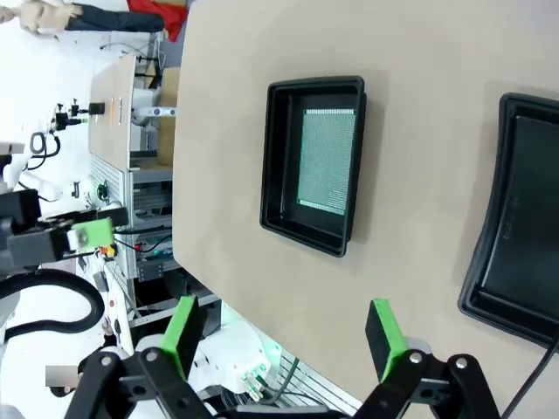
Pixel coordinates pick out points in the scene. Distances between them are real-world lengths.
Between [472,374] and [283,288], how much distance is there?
0.37 metres

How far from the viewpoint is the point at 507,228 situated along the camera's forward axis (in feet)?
0.73

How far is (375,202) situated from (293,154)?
0.13m

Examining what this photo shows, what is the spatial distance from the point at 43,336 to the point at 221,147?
136.14 inches

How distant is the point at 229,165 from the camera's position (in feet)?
1.64

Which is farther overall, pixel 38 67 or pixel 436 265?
pixel 38 67

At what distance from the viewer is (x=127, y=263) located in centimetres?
157.6

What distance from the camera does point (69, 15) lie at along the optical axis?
1.70 meters

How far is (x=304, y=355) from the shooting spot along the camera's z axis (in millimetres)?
431

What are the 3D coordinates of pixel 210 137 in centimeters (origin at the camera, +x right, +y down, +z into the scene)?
(-12.3, -14.2, 53.3)

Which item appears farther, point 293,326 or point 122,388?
point 293,326

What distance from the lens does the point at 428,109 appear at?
0.26 meters

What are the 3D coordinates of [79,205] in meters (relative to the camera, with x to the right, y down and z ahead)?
(-1.527, -0.089, 2.035)

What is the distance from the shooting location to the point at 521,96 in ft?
0.57

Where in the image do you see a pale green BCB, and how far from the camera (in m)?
[327,159], 0.358 m

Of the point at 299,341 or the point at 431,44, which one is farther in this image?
the point at 299,341

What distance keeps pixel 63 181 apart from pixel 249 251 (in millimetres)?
2822

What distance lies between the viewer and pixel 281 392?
2.090 feet
